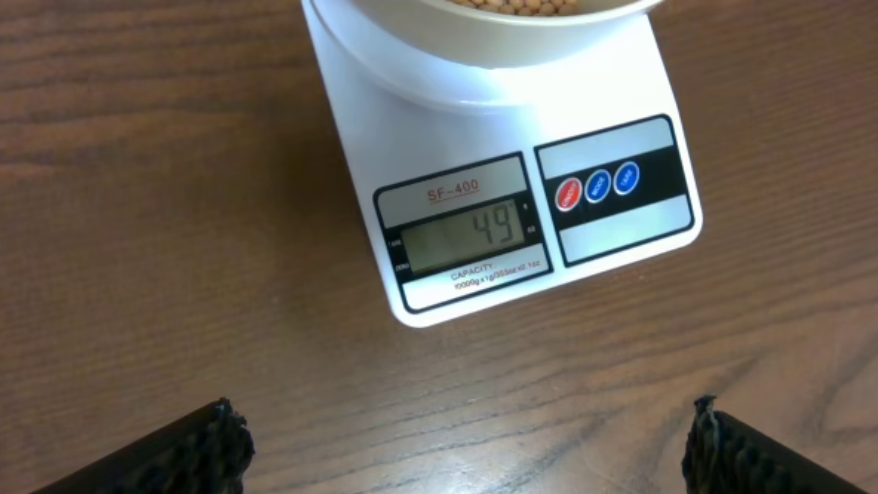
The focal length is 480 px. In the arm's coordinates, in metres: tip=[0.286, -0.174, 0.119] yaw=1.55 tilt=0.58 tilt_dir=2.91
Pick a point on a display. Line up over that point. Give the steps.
Display: at (482, 230)
Where the gripper would land: (429, 373)
Offset right in the picture ≈ 0.021 m
Offset up in the picture ≈ 0.062 m
Picture right, in the arm's axes = (cos(yaw), sin(yaw)) = (cos(1.55), sin(1.55)) = (0.021, 1.000)
Picture up, in the arm's axes = (-sin(yaw), cos(yaw)) = (-1.000, 0.021)
Move = offset right × picture right + offset up × picture up = 0.021 × (0.021, 1.000) + 0.062 × (-1.000, 0.021) = (-0.062, 0.022) m
Target = tip + move = (0.286, -0.174) + (-0.062, 0.022) = (0.224, -0.152) m
Length of the move = √((-0.062)² + 0.022²) = 0.066 m
Lined up before moving (within 0.02 m)? 0.066 ≥ 0.02, so no
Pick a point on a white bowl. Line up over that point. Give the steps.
White bowl: at (478, 37)
Where the gripper would land: (429, 373)
Offset right in the picture ≈ 0.007 m
Offset up in the picture ≈ 0.106 m
Picture right, in the arm's axes = (cos(yaw), sin(yaw)) = (cos(1.55), sin(1.55)) = (0.021, 1.000)
Picture up, in the arm's axes = (-sin(yaw), cos(yaw)) = (-1.000, 0.021)
Move = offset right × picture right + offset up × picture up = 0.007 × (0.021, 1.000) + 0.106 × (-1.000, 0.021) = (-0.106, 0.009) m
Target = tip + move = (0.286, -0.174) + (-0.106, 0.009) = (0.180, -0.165) m
Length of the move = √((-0.106)² + 0.009²) = 0.106 m
Lined up before moving (within 0.02 m)? 0.106 ≥ 0.02, so no
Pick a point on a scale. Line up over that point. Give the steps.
Scale: at (521, 163)
Where the gripper would land: (429, 373)
Offset right in the picture ≈ 0.037 m
Offset up in the picture ≈ 0.092 m
Picture right, in the arm's axes = (cos(yaw), sin(yaw)) = (cos(1.55), sin(1.55)) = (0.021, 1.000)
Picture up, in the arm's axes = (-sin(yaw), cos(yaw)) = (-1.000, 0.021)
Move = offset right × picture right + offset up × picture up = 0.037 × (0.021, 1.000) + 0.092 × (-1.000, 0.021) = (-0.091, 0.039) m
Target = tip + move = (0.286, -0.174) + (-0.091, 0.039) = (0.195, -0.135) m
Length of the move = √((-0.091)² + 0.039²) = 0.099 m
Lined up before moving (within 0.02 m)? 0.099 ≥ 0.02, so no
